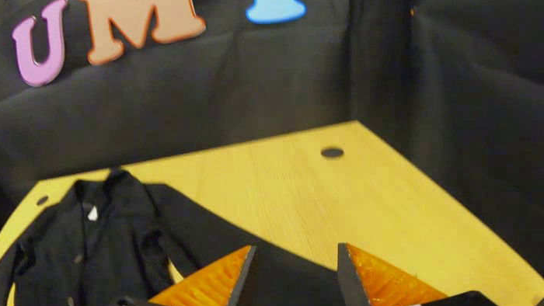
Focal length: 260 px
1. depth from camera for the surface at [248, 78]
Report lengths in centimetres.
~64.3 centimetres
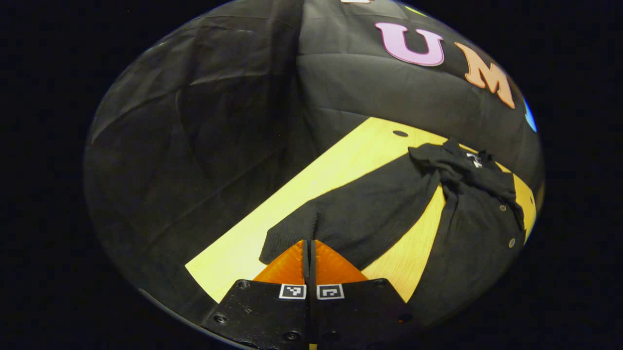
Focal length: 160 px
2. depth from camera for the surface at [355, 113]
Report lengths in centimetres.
~65.2 centimetres
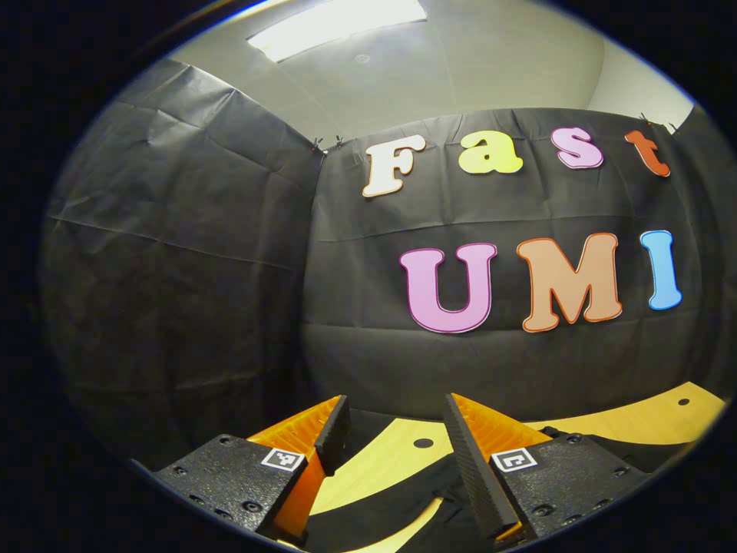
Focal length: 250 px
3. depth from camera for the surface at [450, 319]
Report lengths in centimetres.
~68.1 centimetres
